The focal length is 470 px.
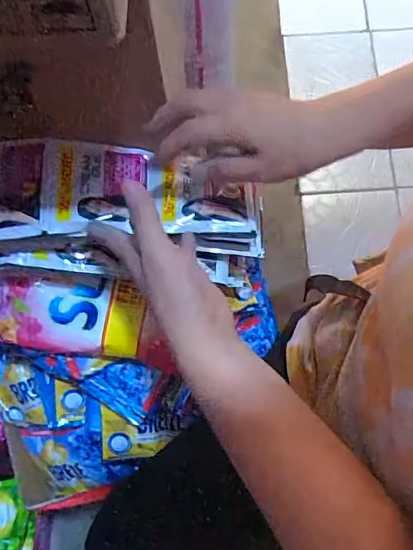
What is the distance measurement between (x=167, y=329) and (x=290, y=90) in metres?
0.949

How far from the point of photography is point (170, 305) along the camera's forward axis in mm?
314

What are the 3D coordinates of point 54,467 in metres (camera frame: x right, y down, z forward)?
(-0.189, 0.241, 0.576)

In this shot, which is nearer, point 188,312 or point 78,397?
point 188,312

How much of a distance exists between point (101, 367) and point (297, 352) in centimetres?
20.9

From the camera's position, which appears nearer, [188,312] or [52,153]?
[188,312]

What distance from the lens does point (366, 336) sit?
0.324 meters

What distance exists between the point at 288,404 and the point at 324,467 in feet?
0.153

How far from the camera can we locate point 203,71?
88.7cm

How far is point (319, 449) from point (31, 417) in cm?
43.0

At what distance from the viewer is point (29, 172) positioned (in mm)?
438

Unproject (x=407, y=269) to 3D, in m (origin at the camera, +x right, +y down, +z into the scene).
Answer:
(0.101, -0.002, 0.234)

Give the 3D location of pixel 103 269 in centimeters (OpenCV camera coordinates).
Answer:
(-9.5, -0.2, 45.2)

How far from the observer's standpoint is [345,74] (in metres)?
1.139

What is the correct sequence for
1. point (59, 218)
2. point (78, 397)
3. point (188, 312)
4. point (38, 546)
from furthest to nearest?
point (38, 546)
point (78, 397)
point (59, 218)
point (188, 312)

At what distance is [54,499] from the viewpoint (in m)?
0.551

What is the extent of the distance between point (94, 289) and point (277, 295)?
1.605 ft

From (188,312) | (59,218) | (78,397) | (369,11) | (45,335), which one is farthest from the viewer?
(369,11)

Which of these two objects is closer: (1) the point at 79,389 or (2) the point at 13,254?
(2) the point at 13,254

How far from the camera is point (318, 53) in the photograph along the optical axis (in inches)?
45.09

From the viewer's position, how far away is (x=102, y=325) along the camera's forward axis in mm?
480

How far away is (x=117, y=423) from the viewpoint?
1.751 feet

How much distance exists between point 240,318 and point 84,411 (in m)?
0.211
